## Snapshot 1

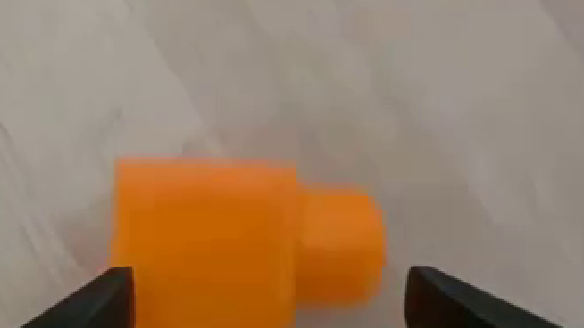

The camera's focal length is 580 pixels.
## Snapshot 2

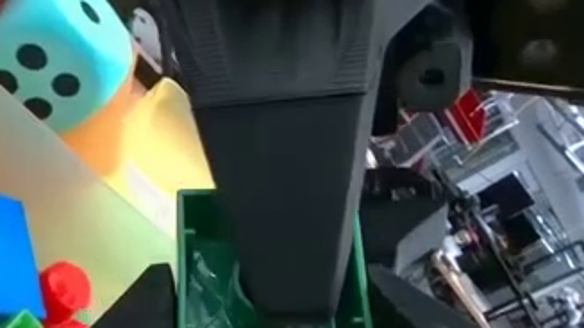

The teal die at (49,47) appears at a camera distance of 31.0 cm.
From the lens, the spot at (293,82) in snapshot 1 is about 15.1 cm away.
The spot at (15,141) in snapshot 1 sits 14.0 cm from the camera.
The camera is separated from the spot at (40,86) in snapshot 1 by 14.3 cm.
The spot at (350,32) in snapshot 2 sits 9.7 cm from the camera.
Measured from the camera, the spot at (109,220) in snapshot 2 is 29.2 cm away.
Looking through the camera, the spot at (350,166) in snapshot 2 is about 8.9 cm away.
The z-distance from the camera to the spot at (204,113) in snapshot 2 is 9.4 cm.
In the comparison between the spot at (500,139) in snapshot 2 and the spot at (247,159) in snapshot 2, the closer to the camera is the spot at (247,159) in snapshot 2.
